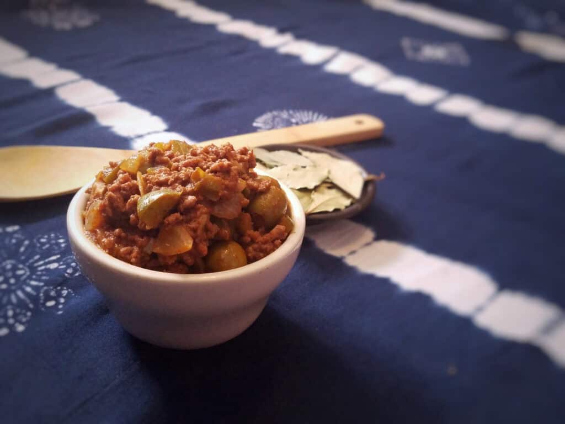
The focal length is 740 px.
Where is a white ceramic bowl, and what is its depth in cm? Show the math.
Position in the image: (184, 293)
Edge pixels: (84, 273), (270, 293)
Size in the image = √((270 − 84)² + (293 − 273)²) = 187 px
Physical size ≈ 8.0 cm
Distance from the camera = focal length × physical size ÷ size in the image = 740 × 8.0 ÷ 187 = 31.7 cm
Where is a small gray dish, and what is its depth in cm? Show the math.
Position in the image: (335, 214)
Edge pixels: (267, 144), (361, 211)
Size in the image = √((361 − 267)² + (211 − 144)²) = 115 px
Physical size ≈ 6.9 cm
Distance from the camera = focal length × physical size ÷ size in the image = 740 × 6.9 ÷ 115 = 44.4 cm
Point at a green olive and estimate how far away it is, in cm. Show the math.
Position in the image: (156, 206)
Edge pixels: (140, 220), (175, 191)
Size in the image = √((175 − 140)² + (220 − 191)²) = 45 px
Physical size ≈ 2.0 cm
Distance from the camera = focal length × physical size ÷ size in the image = 740 × 2.0 ÷ 45 = 32.9 cm
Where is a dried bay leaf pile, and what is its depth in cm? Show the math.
Position in the image: (314, 178)
Edge pixels: (255, 156), (360, 194)
Size in the image = √((360 − 255)² + (194 − 156)²) = 112 px
Physical size ≈ 6.8 cm
Distance from the camera = focal length × physical size ÷ size in the image = 740 × 6.8 ÷ 112 = 44.9 cm
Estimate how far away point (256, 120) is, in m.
0.572
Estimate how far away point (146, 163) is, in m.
0.346
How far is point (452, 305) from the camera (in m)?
0.404
